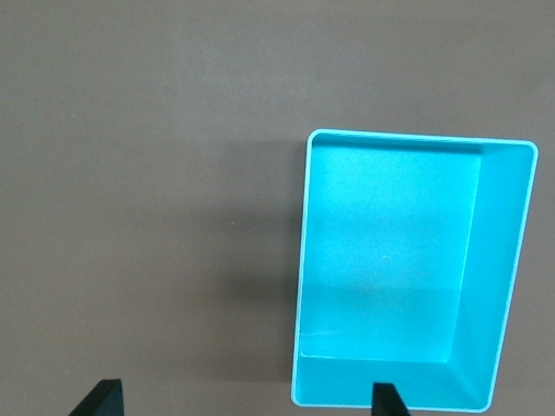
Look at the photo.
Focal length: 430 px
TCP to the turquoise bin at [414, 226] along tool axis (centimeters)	39.5
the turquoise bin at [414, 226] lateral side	right
